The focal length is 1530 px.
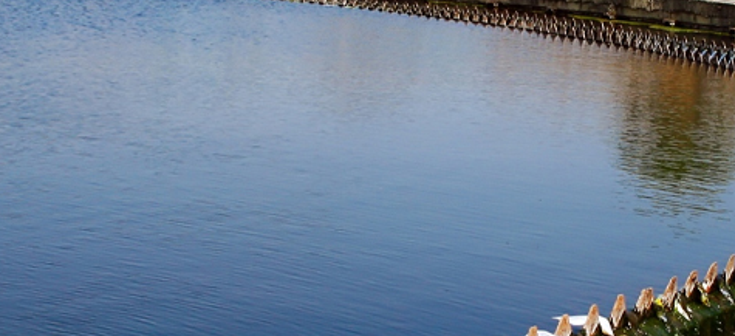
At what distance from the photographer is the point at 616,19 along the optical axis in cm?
3267

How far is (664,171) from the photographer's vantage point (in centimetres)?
1426

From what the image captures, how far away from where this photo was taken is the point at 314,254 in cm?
1038

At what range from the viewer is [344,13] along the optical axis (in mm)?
32868

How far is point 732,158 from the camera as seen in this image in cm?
1518

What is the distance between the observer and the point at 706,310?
805 cm

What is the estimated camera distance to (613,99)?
63.4 ft

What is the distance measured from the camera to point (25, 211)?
11343 millimetres
